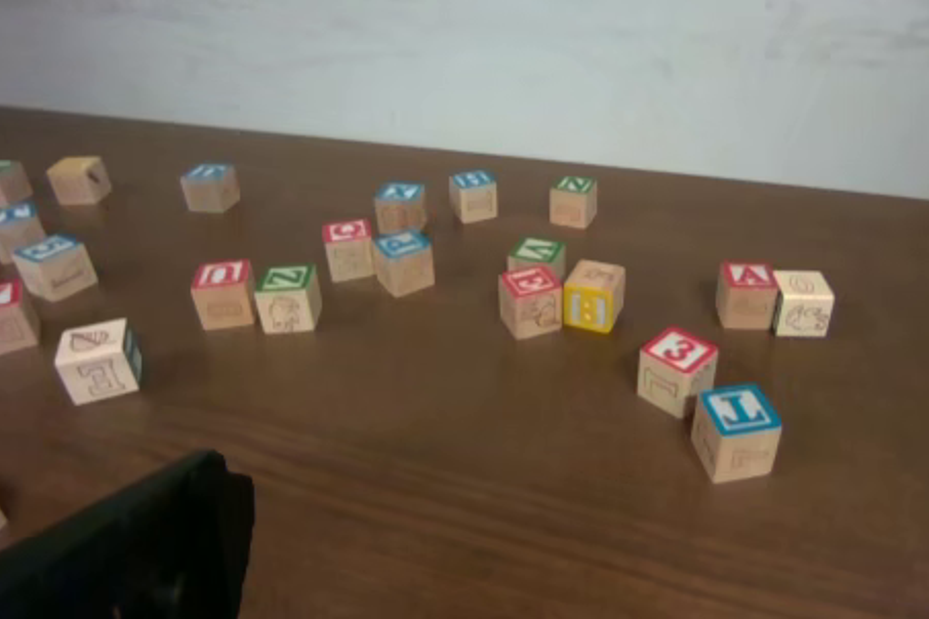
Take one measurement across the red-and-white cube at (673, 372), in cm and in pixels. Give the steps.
Real size ~ 4.2 cm
Endpoints: (656, 407), (692, 336)
Size in pixels = sqrt((692 - 656)**2 + (407 - 336)**2) = 80 px
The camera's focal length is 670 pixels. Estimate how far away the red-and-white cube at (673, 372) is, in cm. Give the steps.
Distance = focal length * real size / size in pixels = 670 * 4.2 / 80 = 35.2 cm
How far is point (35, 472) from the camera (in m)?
0.31
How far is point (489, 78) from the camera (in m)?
0.63
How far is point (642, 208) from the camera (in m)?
0.56
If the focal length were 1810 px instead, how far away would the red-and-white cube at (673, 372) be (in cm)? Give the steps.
Distance = focal length * real size / size in pixels = 1810 * 4.2 / 80 = 95.0 cm
